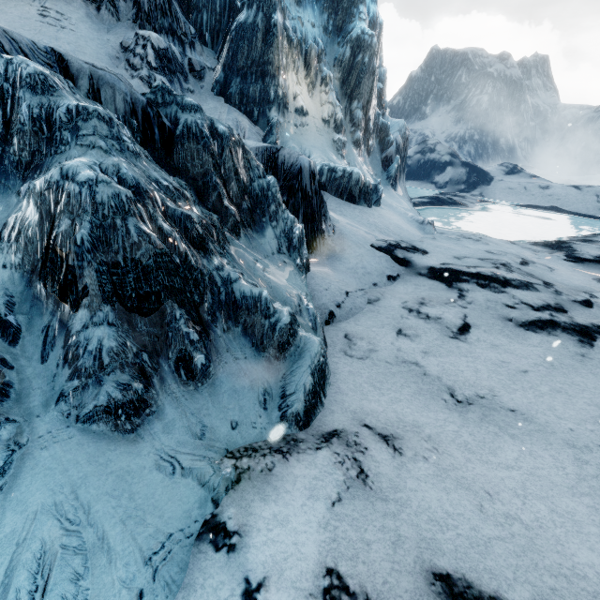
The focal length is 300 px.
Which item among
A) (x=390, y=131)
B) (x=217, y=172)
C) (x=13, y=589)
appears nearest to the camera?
(x=13, y=589)

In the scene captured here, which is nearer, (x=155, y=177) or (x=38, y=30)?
(x=155, y=177)

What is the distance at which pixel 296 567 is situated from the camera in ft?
9.09

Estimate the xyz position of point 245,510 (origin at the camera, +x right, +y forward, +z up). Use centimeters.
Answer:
(-58, 316, -222)

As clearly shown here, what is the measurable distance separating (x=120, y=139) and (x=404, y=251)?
932cm

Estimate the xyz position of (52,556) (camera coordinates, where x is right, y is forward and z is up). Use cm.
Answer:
(-202, 245, -209)

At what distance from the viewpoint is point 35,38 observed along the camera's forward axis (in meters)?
10.2

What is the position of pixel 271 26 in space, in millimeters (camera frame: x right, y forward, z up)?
(-1236, 12969, 11814)

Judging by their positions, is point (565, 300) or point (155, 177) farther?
point (565, 300)

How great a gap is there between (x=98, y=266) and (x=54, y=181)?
1133 mm

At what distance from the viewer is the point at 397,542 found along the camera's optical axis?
10.1 feet

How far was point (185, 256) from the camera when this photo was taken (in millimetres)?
4188

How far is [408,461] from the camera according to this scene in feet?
13.1

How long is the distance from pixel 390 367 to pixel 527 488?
99.6 inches

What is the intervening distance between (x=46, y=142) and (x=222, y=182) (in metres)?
2.86

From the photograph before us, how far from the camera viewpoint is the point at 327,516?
3.20m

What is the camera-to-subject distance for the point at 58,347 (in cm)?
330

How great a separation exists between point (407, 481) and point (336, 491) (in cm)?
96

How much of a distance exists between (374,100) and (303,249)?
15.5 meters

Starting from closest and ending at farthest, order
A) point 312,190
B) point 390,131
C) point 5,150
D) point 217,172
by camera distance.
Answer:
point 5,150
point 217,172
point 312,190
point 390,131

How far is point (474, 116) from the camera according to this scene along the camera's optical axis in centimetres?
7431

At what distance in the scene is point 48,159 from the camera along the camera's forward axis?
3885 mm

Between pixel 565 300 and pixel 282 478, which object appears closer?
pixel 282 478
